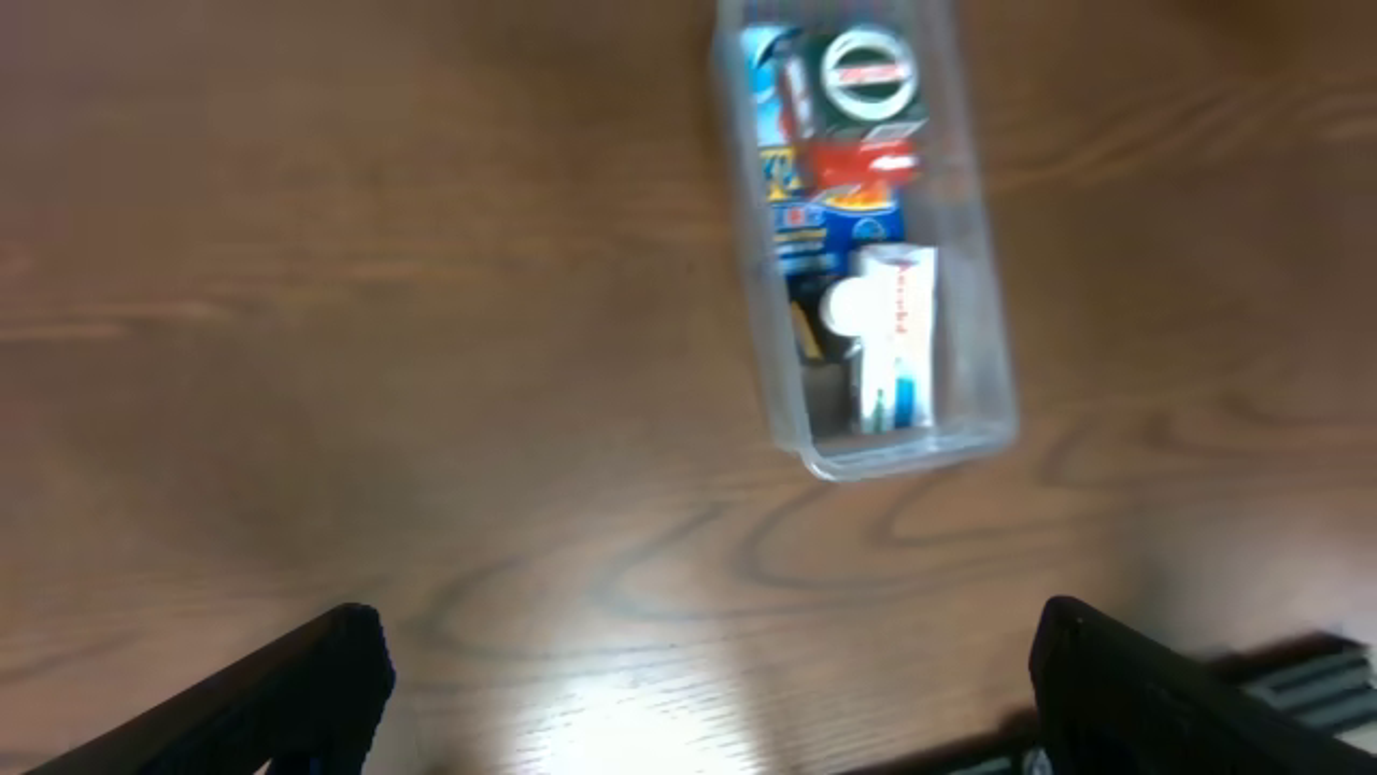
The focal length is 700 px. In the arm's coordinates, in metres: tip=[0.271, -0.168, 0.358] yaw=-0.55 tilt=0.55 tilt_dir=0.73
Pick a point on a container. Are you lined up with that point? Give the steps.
Container: pixel (995, 323)
Spot straight below the gripper: (593, 479)
Gap right in the image ≈ 0.231 m
Gap up in the image ≈ 0.096 m
Image right, in the arm's axes = (cos(yaw), sin(yaw)) = (cos(-0.55), sin(-0.55)) = (0.853, -0.523)
Image up, in the arm's axes = (-sin(yaw), cos(yaw)) = (0.523, 0.853)
Move = gap right · image right + gap up · image up = 0.231 · (0.853, -0.523) + 0.096 · (0.523, 0.853) = (0.247, -0.039) m
New position = tip + move = (0.271, -0.168) + (0.247, -0.039) = (0.518, -0.207) m
Distance to move = √(0.247² + (-0.039)²) = 0.250 m
Lined up (within 0.02 m)? 0.250 ≥ 0.02, so no
